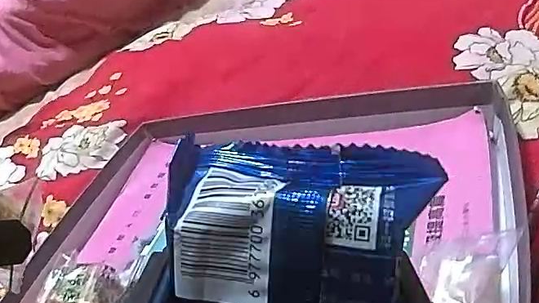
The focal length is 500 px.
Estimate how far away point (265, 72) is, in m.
0.537
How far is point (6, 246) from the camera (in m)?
0.175
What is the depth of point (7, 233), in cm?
17.7
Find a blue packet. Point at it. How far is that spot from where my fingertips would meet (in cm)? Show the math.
Where the fingertips would meet: at (285, 272), depth ≈ 12.9 cm
Blue packet: at (284, 239), depth ≈ 9.7 cm
Forward = object depth - fingertip depth = 9.7 - 12.9 = -3.2 cm
Right of the fingertips ≈ -0.1 cm
Down from the fingertips ≈ -1.6 cm
Straight-line distance = √(forward² + right² + down²) = √((-3.2)² + (-0.1)² + (-1.6)²) = 3.6 cm
